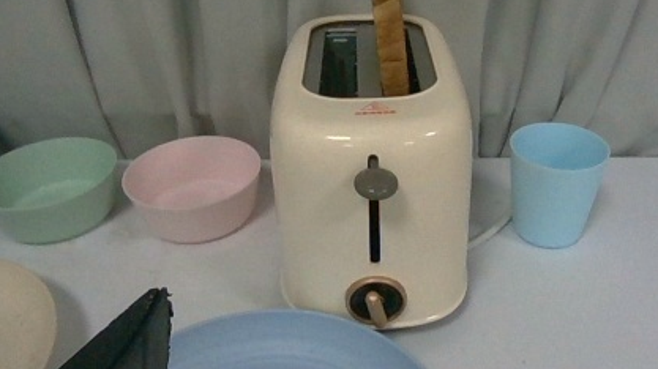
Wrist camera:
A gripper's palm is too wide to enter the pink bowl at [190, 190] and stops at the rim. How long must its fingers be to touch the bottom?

4.1 centimeters

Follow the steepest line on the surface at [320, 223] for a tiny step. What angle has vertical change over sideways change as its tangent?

87°

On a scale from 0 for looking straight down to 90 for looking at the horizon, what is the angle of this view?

56°

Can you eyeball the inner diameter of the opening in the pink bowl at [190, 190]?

10.7 centimeters

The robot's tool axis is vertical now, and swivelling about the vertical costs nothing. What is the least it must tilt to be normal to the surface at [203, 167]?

65°

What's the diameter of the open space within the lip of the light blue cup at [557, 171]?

6.9 centimeters

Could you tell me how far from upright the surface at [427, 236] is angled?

2°

